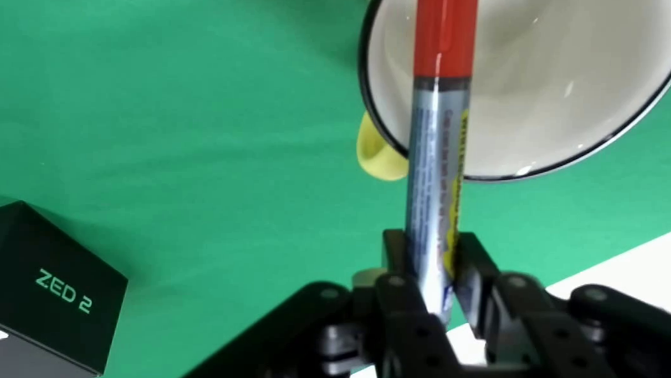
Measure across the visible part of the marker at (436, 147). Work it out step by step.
Actual size ≈ 1.7 cm
Edges: (408, 145), (464, 150)
Size in pixels = sqrt((464 - 408)^2 + (150 - 145)^2) = 56 px
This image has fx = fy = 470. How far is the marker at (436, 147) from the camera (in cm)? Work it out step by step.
Depth = focal length * actual size / size in pixels = 470 * 1.7 / 56 = 14.3 cm
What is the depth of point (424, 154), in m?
0.142
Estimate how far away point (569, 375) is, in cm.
8.4
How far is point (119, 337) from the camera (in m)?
0.441
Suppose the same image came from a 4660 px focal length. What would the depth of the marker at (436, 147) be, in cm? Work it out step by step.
Depth = focal length * actual size / size in pixels = 4660 * 1.7 / 56 = 141.5 cm
